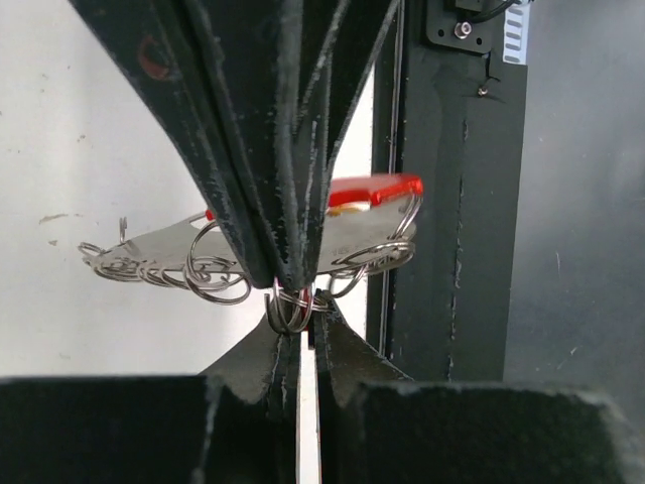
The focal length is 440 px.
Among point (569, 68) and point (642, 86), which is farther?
point (642, 86)

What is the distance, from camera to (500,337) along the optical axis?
427mm

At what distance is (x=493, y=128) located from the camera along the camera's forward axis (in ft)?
1.323

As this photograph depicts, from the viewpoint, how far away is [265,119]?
0.065 metres

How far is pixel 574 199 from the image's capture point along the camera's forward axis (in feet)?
1.473

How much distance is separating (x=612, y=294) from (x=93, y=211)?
516 millimetres

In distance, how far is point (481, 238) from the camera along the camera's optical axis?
16.07 inches

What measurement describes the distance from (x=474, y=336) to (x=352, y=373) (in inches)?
14.55

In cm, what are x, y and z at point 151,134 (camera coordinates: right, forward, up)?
(-11.8, 30.1, 7.4)

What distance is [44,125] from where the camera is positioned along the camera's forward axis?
0.910 feet

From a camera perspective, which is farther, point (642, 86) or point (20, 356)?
point (642, 86)

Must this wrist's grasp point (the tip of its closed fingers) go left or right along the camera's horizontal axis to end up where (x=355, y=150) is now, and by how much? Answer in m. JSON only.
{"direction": "right", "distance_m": 0.031}

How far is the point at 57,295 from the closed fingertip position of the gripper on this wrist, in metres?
0.223

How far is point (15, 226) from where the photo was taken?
27.6cm

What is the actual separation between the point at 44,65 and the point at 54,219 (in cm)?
9.9

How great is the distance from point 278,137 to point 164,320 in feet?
0.914

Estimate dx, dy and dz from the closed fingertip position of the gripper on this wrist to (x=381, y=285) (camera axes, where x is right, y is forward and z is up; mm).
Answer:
(55, 226, -18)

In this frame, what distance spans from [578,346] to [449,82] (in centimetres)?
31.2

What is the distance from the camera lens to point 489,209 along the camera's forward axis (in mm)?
409

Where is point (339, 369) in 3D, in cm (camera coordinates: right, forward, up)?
(0.3, 8.0, -2.3)

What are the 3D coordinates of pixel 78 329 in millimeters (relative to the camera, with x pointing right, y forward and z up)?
(-168, 294, -60)

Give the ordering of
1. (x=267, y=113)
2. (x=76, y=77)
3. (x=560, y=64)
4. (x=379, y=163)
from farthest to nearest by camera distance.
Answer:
(x=560, y=64)
(x=379, y=163)
(x=76, y=77)
(x=267, y=113)

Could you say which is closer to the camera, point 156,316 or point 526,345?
point 156,316

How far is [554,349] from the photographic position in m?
0.457

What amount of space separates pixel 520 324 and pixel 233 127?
17.20 inches

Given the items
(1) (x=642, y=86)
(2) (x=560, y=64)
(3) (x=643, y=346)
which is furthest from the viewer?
(3) (x=643, y=346)

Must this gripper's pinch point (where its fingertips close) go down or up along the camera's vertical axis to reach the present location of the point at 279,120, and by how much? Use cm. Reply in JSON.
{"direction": "up", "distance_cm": 3.8}
